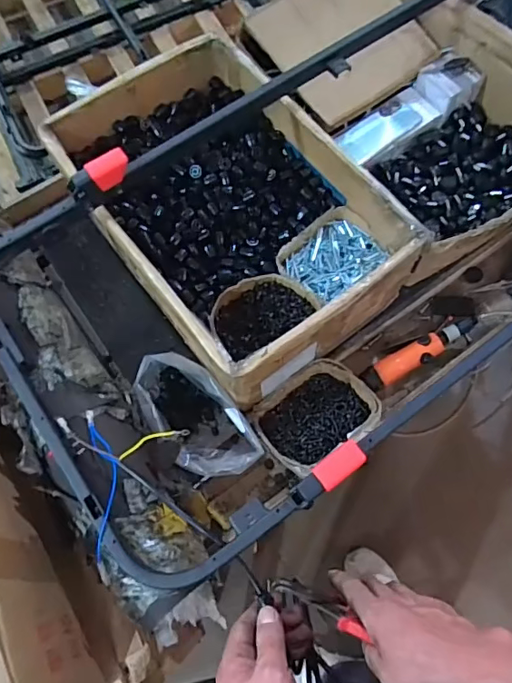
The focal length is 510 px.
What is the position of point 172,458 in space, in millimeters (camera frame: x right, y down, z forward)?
(-113, 159, 695)

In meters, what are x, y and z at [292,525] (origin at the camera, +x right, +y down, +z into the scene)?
(0.097, 0.486, 1.347)

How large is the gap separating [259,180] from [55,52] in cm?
151.6

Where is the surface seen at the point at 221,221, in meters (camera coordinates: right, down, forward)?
(-0.059, -0.203, 0.862)

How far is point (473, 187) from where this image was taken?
0.907 meters

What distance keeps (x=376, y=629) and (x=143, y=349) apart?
0.564m

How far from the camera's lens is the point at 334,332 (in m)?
0.745

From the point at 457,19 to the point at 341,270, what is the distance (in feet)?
1.699

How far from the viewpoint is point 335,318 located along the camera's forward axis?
694 mm

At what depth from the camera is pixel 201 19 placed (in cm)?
197.4

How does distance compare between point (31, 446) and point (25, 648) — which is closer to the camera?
point (25, 648)

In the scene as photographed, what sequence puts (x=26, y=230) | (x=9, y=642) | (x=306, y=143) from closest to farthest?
(x=9, y=642) → (x=26, y=230) → (x=306, y=143)

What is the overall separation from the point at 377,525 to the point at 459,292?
2.439 feet

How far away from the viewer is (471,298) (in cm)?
91.6

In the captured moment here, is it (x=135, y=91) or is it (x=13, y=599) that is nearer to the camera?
(x=13, y=599)

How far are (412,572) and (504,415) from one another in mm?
521

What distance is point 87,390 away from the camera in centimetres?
63.6

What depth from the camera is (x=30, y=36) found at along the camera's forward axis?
1.850 meters

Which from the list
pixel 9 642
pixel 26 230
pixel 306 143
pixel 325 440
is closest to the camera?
pixel 9 642

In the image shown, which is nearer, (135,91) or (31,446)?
(31,446)

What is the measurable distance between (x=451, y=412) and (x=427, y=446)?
0.178 meters

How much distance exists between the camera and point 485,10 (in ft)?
2.978

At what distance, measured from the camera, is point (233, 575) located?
1.311 metres
